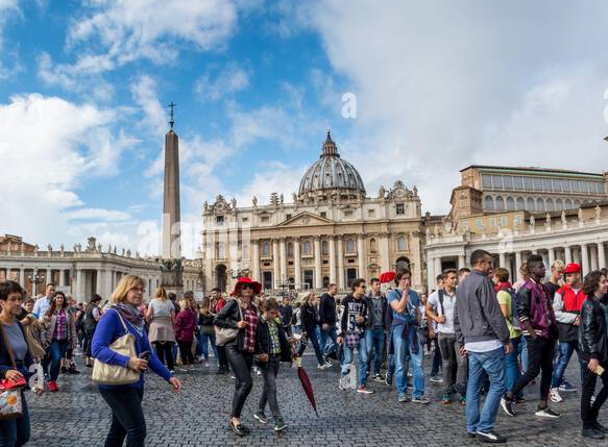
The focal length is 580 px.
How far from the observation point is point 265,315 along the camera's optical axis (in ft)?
23.1

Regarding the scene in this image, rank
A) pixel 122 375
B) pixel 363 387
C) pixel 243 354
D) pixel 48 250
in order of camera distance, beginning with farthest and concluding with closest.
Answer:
pixel 48 250
pixel 363 387
pixel 243 354
pixel 122 375

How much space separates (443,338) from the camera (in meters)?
9.69

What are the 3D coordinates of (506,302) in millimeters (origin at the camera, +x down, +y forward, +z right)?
(1103, 8251, 2592)

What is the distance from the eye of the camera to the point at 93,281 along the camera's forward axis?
69.5 m

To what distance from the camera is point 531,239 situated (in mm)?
56265

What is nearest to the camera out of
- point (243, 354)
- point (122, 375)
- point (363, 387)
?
point (122, 375)

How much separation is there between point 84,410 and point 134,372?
425 centimetres

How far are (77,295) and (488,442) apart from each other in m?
68.3

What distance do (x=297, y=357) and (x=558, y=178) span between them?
273ft

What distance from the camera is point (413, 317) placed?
8806 millimetres

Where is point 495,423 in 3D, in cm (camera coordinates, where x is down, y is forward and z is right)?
(243, 722, 222)

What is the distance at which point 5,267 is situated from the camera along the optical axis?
2492 inches

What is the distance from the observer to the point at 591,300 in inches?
263

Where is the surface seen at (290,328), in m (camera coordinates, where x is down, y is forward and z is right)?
(1.55, 8.38, -0.25)

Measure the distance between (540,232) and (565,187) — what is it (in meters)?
32.3

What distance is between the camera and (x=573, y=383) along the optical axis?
10755 mm

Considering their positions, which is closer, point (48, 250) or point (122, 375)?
point (122, 375)

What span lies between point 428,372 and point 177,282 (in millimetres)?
16888

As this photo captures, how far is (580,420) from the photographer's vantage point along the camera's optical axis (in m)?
7.25

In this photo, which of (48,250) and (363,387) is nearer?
(363,387)

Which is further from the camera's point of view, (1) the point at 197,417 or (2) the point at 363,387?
(2) the point at 363,387

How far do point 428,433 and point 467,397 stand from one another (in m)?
0.62
